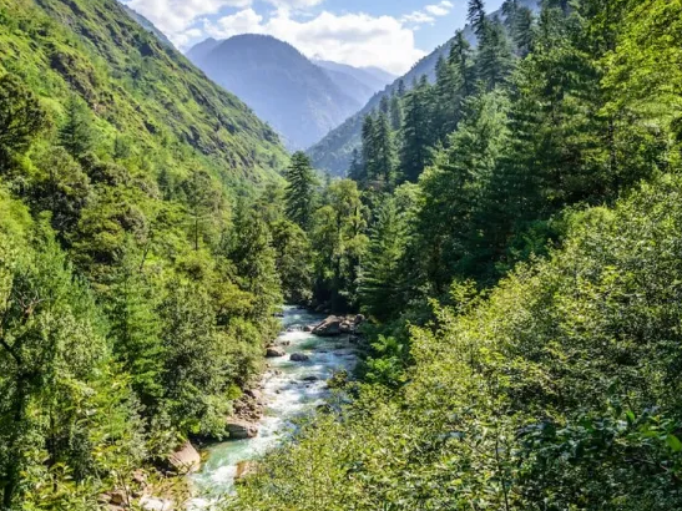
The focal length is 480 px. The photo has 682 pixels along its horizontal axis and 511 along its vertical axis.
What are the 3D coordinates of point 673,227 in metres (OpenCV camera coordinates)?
(7.72, -0.67, 11.96)

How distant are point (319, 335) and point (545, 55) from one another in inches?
1586

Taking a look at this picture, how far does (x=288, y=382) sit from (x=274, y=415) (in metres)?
7.32

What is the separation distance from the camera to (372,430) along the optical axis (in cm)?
1564

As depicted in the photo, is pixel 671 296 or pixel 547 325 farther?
pixel 547 325

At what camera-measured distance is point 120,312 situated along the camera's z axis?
30457mm

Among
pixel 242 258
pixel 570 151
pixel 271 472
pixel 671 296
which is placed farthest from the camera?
pixel 242 258

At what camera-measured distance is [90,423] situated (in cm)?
1808

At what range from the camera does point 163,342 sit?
32.2 metres

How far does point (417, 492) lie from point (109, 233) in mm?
39621

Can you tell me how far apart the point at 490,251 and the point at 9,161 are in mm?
46185

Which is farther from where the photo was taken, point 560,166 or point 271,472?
point 560,166

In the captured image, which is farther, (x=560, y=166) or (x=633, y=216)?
(x=560, y=166)

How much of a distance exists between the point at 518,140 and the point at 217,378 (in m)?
29.8

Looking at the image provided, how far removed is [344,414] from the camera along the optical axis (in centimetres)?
1899

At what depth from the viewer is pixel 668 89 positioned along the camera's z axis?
1546 cm

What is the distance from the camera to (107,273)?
36.7 metres

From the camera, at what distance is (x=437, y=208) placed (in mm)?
49669

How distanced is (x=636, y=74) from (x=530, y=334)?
328 inches

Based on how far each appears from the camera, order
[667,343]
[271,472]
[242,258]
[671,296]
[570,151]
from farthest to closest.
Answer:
1. [242,258]
2. [570,151]
3. [271,472]
4. [671,296]
5. [667,343]

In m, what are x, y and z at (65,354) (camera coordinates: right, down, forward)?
(-10.15, 3.65, 16.76)

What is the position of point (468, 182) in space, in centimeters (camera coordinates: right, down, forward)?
(1189, -695, 4659)

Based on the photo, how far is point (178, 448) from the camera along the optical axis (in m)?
30.9
